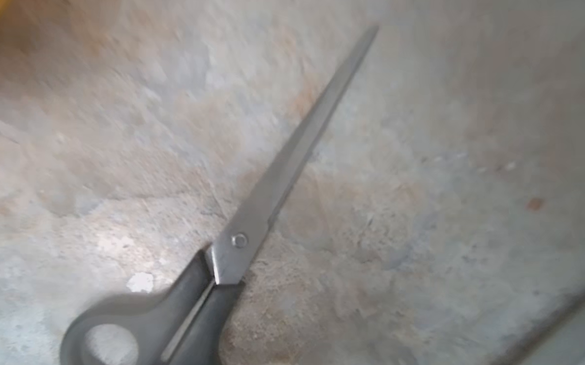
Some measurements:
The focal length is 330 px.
[request] Not the pixel distance, the real one: how far is the desk at pixel (433, 110) from the point at (337, 302)?
1) 0.006 metres 2) 0.058 metres 3) 0.028 metres 4) 0.013 metres
[reply] 2
[request] Give me the range from the camera to the desk at pixel (433, 110).
1) 0.055 metres 2) 0.104 metres 3) 0.029 metres
[reply] 2
[request] What depth does the camera see the point at (284, 75) at?
1) 0.181 metres 2) 0.102 metres 3) 0.322 metres 4) 0.057 metres
[reply] 2
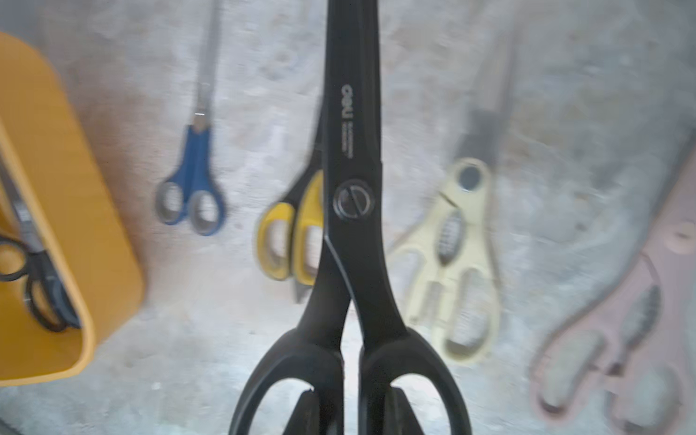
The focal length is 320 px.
[request] Not the pixel distance, the real one: how far is the point at (9, 419) from the point at (465, 281)?
1) 0.521 metres 2) 0.827 metres
[reply] 1
[request] Give me the range from the camera to the point at (505, 382).
1) 0.706 metres 2) 0.111 metres 3) 0.205 metres 4) 0.381 metres
[reply] 3
[request] What depth does the camera see the point at (249, 67) at?
1) 0.527 metres 2) 1.140 metres 3) 2.466 metres 4) 0.244 metres
[reply] 4
